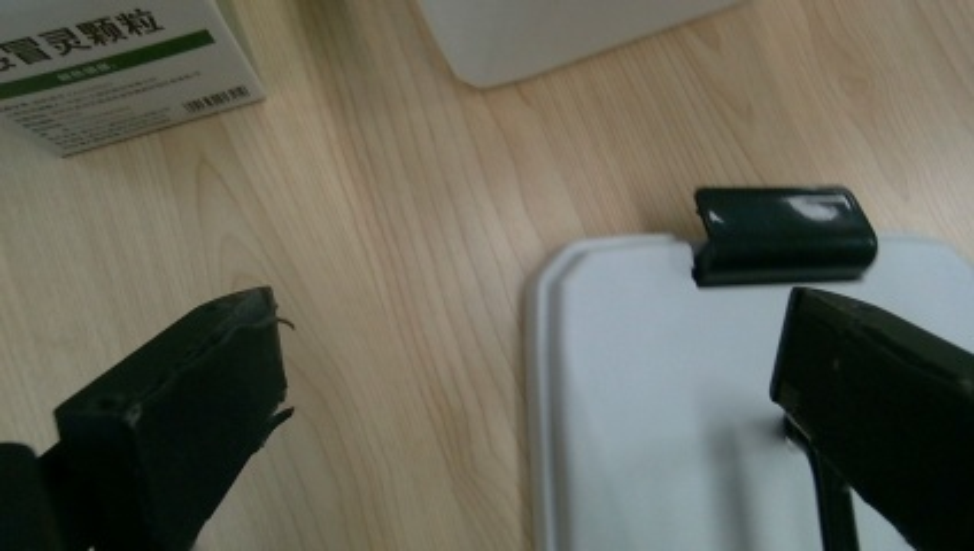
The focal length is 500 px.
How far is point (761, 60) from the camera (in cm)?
22.6
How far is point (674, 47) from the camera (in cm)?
22.1
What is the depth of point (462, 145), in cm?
20.1
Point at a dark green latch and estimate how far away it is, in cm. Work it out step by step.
Position in the image: (786, 233)
Edge pixels: (707, 237), (873, 234)
Size in the image = √((873 − 707)² + (237 − 234)²) = 166 px
Physical size ≈ 6.3 cm
Depth = focal length × physical size ÷ size in the image = 500 × 6.3 ÷ 166 = 19.0 cm
